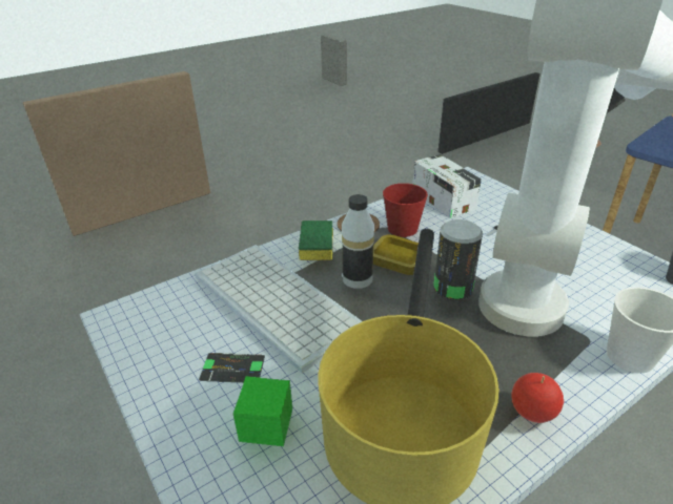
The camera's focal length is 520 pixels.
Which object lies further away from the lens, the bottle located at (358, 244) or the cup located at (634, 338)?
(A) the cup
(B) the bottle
(B) the bottle
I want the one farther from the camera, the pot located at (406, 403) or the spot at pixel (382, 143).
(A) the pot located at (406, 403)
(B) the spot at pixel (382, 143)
(B) the spot at pixel (382, 143)
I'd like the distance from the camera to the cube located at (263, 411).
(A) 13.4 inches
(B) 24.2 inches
(B) 24.2 inches
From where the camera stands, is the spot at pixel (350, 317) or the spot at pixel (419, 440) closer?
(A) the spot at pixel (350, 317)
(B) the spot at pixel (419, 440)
(B) the spot at pixel (419, 440)
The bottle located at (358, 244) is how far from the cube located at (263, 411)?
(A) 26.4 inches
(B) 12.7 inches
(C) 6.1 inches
(B) 12.7 inches
